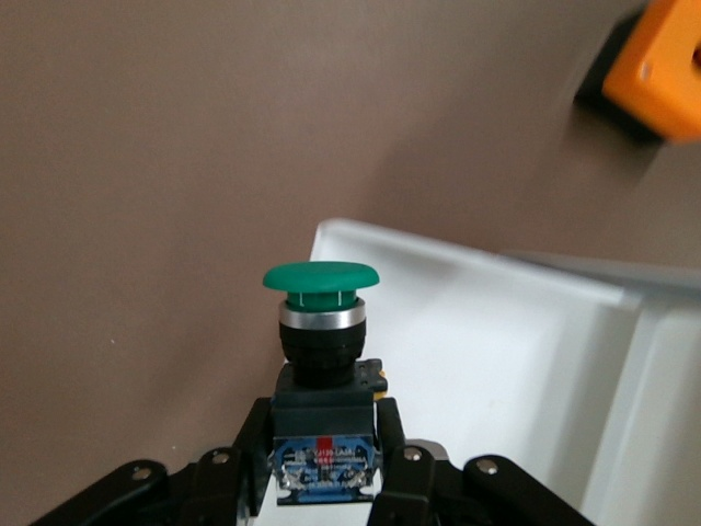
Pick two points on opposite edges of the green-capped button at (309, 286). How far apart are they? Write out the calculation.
True span ≈ 3.3 cm
Edge pixels: (266, 286), (368, 286)
Span in pixels = 368 - 266 = 102 px
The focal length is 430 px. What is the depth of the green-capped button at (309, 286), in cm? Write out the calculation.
Distance from the camera = focal length * true span / span in pixels = 430 * 3.3 / 102 = 13.9 cm
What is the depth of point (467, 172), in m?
0.326
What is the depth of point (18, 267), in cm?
29.2
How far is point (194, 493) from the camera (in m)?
0.097
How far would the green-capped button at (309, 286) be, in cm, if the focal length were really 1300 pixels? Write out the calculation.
Distance from the camera = focal length * true span / span in pixels = 1300 * 3.3 / 102 = 42.1 cm
